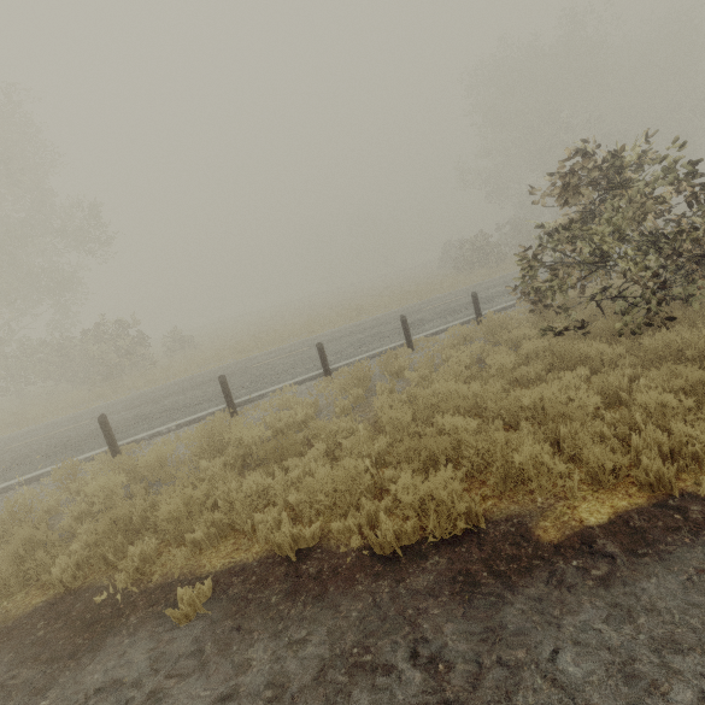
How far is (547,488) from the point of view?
4.16 metres

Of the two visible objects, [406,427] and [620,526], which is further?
[406,427]

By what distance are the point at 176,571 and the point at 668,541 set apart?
195 inches

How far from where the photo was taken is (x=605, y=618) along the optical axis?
2.93 m

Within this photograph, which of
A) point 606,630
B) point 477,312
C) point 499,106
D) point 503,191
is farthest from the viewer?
point 503,191

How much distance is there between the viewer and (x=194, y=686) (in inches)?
126

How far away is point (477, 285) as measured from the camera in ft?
65.6

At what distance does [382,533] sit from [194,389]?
10.0m

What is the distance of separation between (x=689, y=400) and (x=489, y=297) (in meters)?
11.2

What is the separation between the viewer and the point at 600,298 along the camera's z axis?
7728mm

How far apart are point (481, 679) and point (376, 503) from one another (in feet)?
6.30

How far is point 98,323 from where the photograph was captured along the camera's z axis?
19531mm

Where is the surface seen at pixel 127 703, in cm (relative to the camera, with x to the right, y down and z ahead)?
(-187, 290, 322)

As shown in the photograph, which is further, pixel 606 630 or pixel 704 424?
pixel 704 424

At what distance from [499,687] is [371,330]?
40.2ft

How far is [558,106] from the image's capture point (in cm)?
3395

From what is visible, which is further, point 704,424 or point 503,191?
point 503,191

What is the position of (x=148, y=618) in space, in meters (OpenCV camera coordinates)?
(-2.11, 2.75, 4.02)

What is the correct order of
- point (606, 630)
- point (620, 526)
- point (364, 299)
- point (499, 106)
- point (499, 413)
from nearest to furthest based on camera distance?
point (606, 630), point (620, 526), point (499, 413), point (364, 299), point (499, 106)

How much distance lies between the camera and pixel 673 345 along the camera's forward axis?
19.0 ft

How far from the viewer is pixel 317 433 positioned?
6360mm

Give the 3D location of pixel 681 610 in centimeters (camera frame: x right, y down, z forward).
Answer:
(235, 184, 285)
